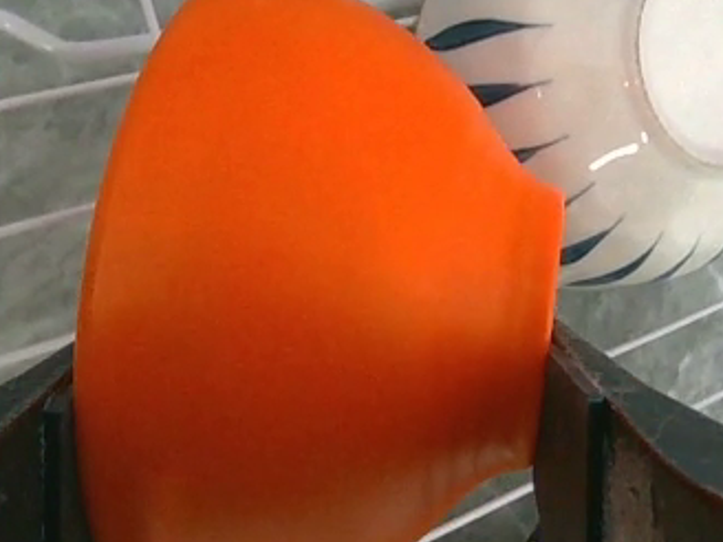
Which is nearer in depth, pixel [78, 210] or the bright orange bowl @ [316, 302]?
the bright orange bowl @ [316, 302]
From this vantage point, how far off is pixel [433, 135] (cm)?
approx. 12.3 cm
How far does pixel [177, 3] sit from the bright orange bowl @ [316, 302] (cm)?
approx. 16.3 cm
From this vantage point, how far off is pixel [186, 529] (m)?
approx. 0.110 m
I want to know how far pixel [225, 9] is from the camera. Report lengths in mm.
approx. 121 mm
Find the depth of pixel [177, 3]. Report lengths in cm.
approx. 24.5 cm
